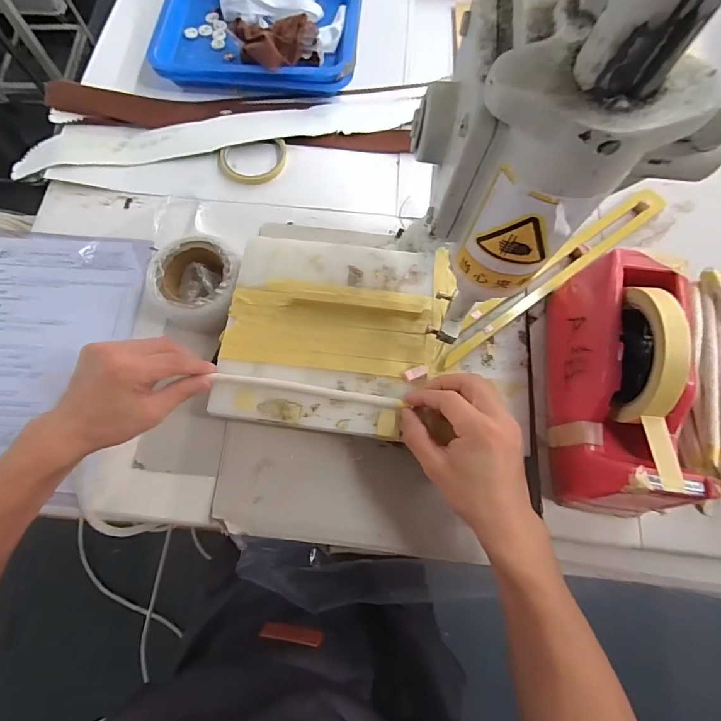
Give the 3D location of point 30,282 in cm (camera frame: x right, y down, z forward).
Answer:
(-39.9, -9.4, 47.2)

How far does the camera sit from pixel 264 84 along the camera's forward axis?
57.5cm

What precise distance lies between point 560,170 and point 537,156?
0.012 m

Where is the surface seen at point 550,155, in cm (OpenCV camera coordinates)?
(7.8, -8.7, 18.7)

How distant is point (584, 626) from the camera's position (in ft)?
1.143

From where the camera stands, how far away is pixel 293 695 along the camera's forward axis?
35.0 centimetres

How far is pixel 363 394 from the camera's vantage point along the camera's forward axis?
0.400 m

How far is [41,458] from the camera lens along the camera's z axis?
1.038 ft

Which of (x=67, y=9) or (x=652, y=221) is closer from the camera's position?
(x=652, y=221)

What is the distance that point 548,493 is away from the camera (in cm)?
38.8

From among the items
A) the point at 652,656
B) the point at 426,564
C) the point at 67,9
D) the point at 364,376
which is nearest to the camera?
the point at 364,376

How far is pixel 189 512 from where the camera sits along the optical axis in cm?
41.6

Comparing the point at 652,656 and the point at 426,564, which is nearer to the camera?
the point at 426,564

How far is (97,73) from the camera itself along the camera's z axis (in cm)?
55.0

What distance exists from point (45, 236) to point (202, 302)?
0.818ft

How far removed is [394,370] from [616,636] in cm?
103.6

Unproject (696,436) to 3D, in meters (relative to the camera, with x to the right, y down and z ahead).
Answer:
(0.282, 0.063, 0.394)

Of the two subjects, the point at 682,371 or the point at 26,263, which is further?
the point at 26,263

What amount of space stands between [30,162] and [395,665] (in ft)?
2.500

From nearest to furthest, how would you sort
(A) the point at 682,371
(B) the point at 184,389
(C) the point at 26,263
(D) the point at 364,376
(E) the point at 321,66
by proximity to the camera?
(A) the point at 682,371 < (B) the point at 184,389 < (D) the point at 364,376 < (C) the point at 26,263 < (E) the point at 321,66

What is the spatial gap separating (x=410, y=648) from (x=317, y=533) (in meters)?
0.211

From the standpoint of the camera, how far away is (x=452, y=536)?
1.351ft

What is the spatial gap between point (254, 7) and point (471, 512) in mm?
703
